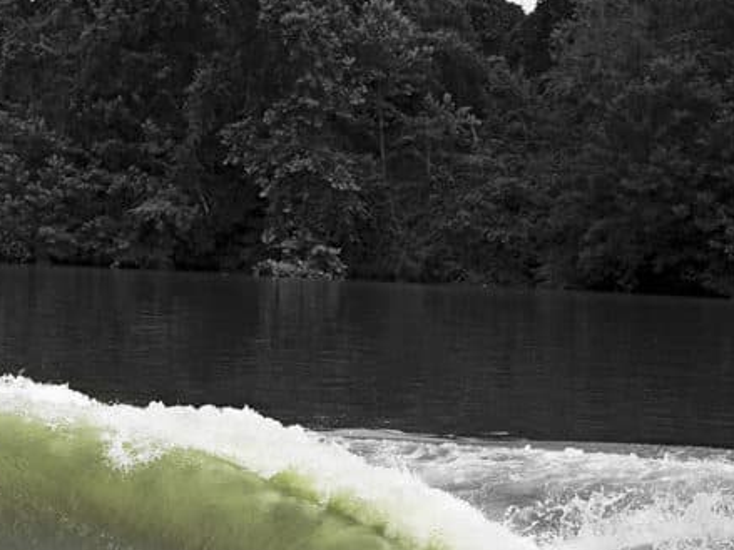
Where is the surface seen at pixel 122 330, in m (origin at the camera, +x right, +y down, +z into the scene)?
(-4.70, 1.07, 31.93)

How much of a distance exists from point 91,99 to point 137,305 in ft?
91.3

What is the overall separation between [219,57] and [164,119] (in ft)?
14.2

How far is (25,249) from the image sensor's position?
2465 inches

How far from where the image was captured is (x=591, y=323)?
40029 millimetres

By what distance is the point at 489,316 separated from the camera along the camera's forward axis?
41641 millimetres

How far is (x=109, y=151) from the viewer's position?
64.6m

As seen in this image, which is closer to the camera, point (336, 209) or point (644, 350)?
point (644, 350)

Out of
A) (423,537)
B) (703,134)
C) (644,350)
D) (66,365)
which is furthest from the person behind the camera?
(703,134)

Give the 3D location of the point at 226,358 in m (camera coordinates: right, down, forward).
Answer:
(-2.28, 1.36, 27.11)

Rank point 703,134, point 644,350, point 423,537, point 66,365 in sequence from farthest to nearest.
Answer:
1. point 703,134
2. point 644,350
3. point 66,365
4. point 423,537

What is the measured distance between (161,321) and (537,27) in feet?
153

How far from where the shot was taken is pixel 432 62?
217 ft

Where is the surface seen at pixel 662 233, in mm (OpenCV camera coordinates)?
(10249, -1471, 59246)

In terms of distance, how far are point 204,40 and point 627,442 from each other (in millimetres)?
49046

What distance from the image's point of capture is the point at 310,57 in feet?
197

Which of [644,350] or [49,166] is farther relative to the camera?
[49,166]

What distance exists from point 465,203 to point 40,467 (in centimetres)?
5139

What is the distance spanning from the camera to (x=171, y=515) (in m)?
12.2

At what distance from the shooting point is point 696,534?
1341cm

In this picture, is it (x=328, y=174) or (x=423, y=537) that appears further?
(x=328, y=174)

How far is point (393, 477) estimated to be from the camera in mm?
12450

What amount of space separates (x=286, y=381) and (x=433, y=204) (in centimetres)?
4051
